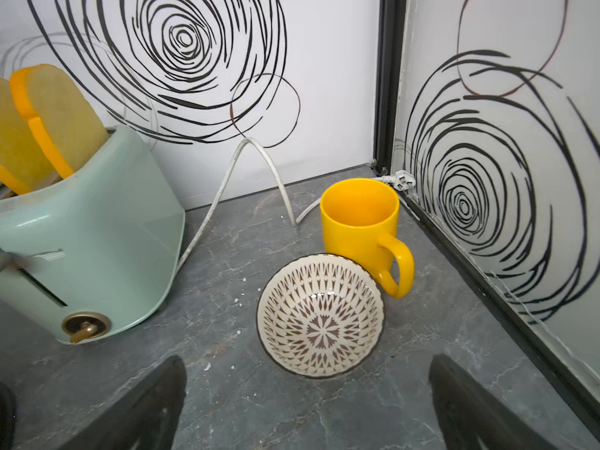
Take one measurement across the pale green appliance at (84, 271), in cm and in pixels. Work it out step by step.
Real span ≈ 15.4 cm
Opposite edges: (46, 187), (113, 334)
Apparent span = sqrt((113 - 46)^2 + (334 - 187)^2) = 162 px
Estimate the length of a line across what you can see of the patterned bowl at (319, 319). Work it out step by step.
Real span ≈ 11.3 cm
Opposite edges: (259, 336), (380, 295)
Apparent span = sqrt((380 - 259)^2 + (336 - 295)^2) = 128 px
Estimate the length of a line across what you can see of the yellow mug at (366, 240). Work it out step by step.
Real span ≈ 7.5 cm
Opposite edges: (325, 250), (396, 233)
Apparent span = sqrt((396 - 325)^2 + (250 - 233)^2) = 73 px
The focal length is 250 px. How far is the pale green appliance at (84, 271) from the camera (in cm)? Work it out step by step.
Depth = focal length * real span / apparent span = 250 * 15.4 / 162 = 23.8 cm
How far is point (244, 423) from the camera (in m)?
0.220
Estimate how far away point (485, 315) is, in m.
0.257
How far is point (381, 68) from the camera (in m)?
0.424
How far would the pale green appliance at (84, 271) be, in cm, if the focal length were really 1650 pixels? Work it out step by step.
Depth = focal length * real span / apparent span = 1650 * 15.4 / 162 = 156.9 cm
